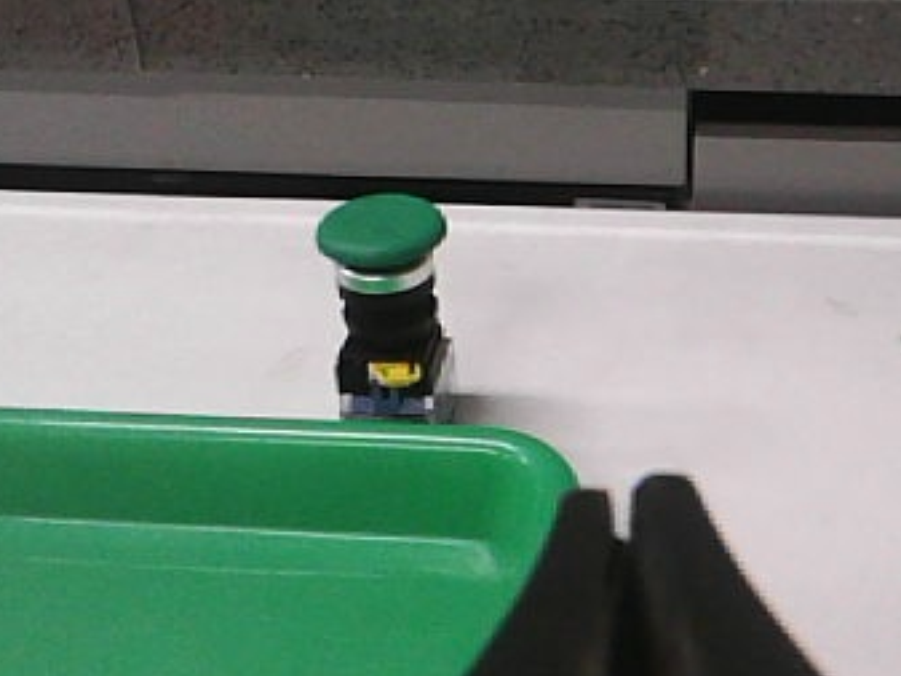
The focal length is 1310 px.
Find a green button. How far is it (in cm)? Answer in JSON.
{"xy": [375, 233], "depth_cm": 38.3}
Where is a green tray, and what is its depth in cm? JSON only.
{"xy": [92, 653], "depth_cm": 34.1}
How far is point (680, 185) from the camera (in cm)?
56.1
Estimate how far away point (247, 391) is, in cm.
44.6
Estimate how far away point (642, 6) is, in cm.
50.5
